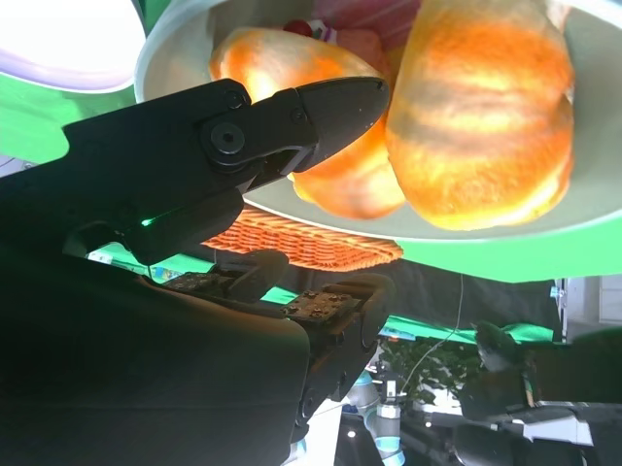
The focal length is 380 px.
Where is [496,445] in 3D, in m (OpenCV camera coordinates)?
(0.099, 0.118, 0.206)

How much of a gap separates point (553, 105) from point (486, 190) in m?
0.03

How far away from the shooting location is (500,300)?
3.537ft

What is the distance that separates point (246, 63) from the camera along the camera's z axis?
5.17 inches

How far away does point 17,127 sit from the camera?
1.352 feet

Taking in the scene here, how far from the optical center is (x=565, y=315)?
44.61 inches

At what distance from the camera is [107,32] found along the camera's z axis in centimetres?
23.2

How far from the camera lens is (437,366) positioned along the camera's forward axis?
4.24 m

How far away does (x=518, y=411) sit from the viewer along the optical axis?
0.20m

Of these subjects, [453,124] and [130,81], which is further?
[130,81]

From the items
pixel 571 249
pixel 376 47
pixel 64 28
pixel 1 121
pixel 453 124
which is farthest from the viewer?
pixel 571 249

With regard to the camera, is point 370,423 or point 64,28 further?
point 370,423

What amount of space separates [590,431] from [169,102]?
0.25m

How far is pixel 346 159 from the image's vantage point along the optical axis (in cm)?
15.1

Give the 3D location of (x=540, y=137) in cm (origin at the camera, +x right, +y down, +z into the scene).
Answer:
(6.6, -2.8, 11.1)

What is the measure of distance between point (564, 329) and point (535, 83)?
1.26 m

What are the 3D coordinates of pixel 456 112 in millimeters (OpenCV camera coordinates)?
(41, -35, 111)

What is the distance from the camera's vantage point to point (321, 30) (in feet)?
0.54

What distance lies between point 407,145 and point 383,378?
1.23 m

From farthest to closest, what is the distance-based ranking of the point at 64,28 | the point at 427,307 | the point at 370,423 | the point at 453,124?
the point at 370,423 → the point at 427,307 → the point at 64,28 → the point at 453,124

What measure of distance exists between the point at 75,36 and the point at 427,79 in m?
0.24

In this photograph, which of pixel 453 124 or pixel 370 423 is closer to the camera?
pixel 453 124

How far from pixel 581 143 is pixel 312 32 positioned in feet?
0.44
